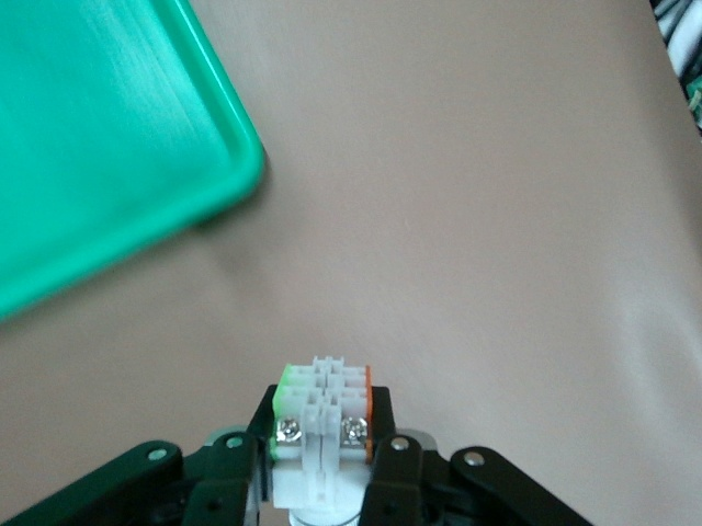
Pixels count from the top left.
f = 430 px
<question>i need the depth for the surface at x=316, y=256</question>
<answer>around 28.9 centimeters</answer>
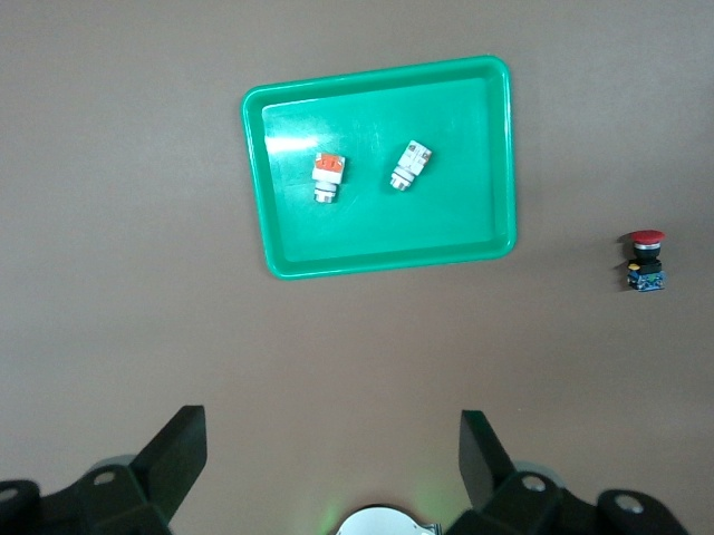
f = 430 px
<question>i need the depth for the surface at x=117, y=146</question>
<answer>around 58.3 centimeters</answer>
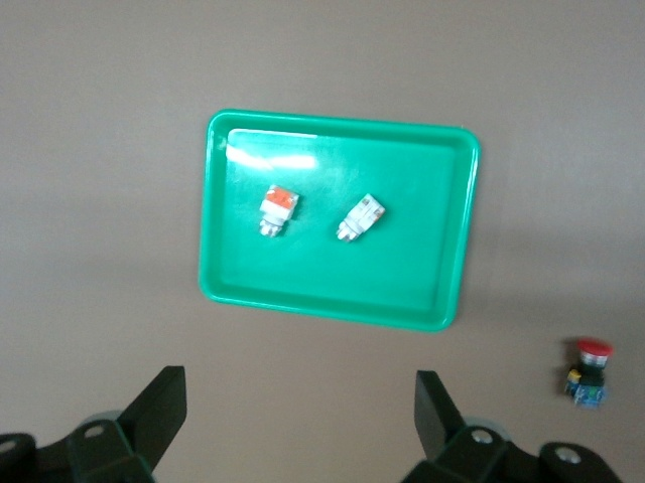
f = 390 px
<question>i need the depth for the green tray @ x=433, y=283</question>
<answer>around 50.9 centimeters</answer>
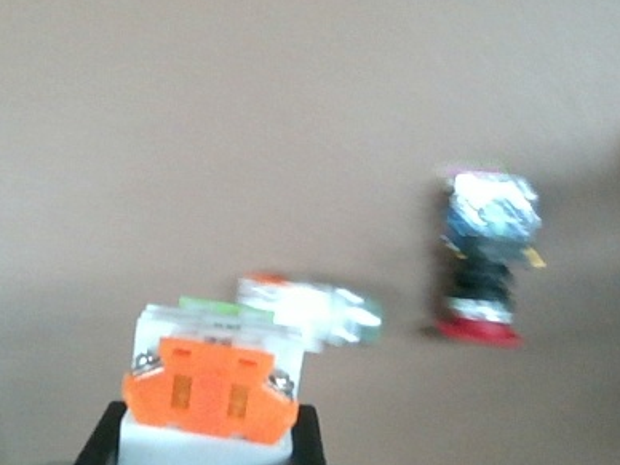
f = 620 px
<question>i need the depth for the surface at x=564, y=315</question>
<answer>around 33.5 centimeters</answer>
